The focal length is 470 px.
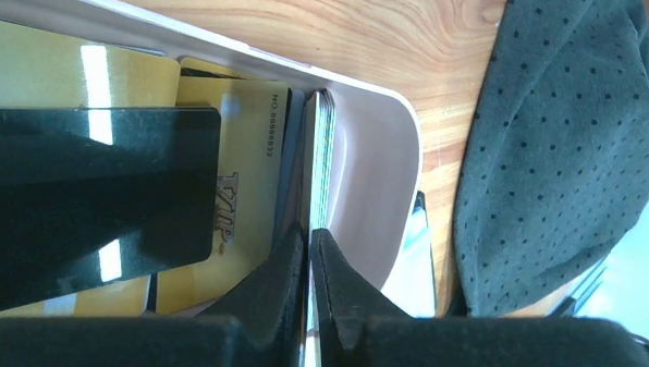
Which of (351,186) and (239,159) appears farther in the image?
(351,186)

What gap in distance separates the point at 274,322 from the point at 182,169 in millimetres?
89

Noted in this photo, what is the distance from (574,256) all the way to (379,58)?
1.173 feet

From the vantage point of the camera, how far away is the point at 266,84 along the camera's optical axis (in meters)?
0.168

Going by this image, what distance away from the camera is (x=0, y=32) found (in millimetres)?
107

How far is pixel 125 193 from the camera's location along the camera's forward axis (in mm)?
138

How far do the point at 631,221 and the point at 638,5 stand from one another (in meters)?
0.222

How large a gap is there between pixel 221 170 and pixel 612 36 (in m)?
0.396

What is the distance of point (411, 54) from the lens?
257 millimetres

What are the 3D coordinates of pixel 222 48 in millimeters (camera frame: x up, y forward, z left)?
(39, 134, 29)

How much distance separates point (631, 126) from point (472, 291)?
18.5 centimetres

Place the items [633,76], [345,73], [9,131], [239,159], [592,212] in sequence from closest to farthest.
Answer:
1. [9,131]
2. [239,159]
3. [345,73]
4. [633,76]
5. [592,212]

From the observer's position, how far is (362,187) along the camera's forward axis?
22.3 centimetres

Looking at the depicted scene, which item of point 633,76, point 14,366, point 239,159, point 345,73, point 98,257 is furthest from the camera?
point 633,76

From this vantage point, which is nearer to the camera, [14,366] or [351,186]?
[14,366]

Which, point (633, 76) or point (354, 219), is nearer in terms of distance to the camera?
point (354, 219)

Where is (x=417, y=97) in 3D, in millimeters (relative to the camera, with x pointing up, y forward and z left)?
(50, 273, -54)

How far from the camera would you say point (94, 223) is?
5.26 inches

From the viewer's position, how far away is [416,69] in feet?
0.866

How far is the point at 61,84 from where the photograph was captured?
0.119m

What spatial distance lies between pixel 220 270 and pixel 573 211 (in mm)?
346

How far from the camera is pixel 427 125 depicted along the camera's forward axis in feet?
0.944

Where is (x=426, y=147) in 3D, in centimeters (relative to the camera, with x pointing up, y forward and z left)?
(2.2, 29.4, -6.3)
